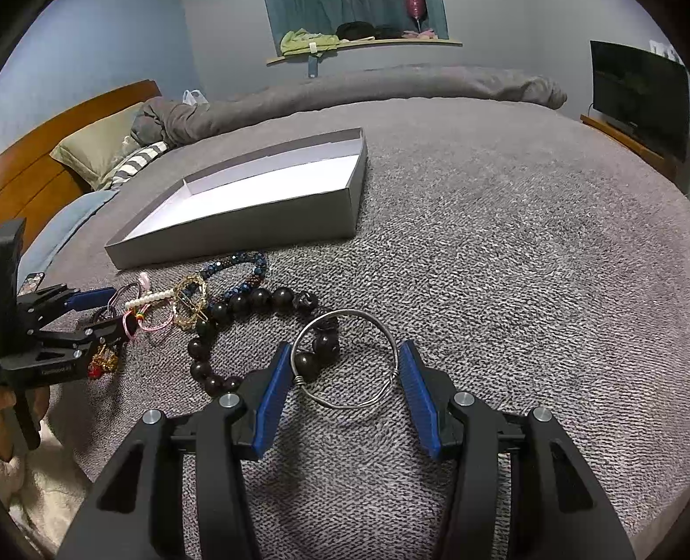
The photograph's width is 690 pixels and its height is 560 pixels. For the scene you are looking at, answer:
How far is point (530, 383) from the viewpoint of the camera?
101 millimetres

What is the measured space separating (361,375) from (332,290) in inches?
2.03

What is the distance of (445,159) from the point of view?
0.27 m

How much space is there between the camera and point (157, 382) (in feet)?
0.47

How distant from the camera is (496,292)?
0.14 meters

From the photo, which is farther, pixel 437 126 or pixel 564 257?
pixel 437 126

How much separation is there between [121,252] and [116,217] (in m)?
0.38

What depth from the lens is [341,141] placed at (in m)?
0.30

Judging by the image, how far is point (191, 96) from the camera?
150.4cm

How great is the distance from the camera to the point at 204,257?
203 millimetres

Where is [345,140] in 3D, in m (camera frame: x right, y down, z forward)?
(0.000, -0.171, 0.301)

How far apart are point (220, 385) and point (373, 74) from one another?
91.7cm

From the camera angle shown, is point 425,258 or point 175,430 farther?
point 425,258

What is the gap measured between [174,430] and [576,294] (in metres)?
0.21

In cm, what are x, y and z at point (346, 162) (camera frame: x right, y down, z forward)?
(0.2, -13.6, 29.4)

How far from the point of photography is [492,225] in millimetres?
163

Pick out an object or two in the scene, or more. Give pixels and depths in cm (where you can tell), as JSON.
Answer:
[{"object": "dark bead bracelet", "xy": [260, 298]}, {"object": "blanket", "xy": [502, 280], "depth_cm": 13.9}, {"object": "wire bangle", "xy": [348, 312]}]

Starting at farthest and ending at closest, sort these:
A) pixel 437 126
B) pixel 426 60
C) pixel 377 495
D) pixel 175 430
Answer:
1. pixel 426 60
2. pixel 437 126
3. pixel 377 495
4. pixel 175 430
